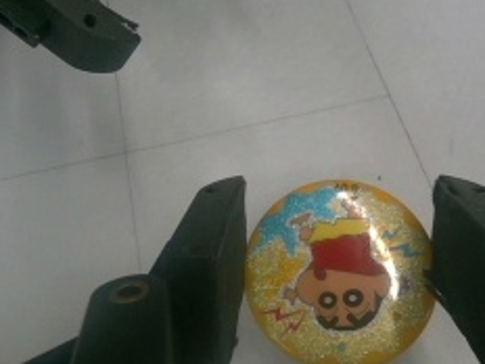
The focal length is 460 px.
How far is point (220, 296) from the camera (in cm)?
7.1
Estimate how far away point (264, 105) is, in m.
0.16
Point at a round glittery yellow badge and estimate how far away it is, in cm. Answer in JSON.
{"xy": [339, 298], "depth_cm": 8.2}
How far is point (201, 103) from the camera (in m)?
0.16
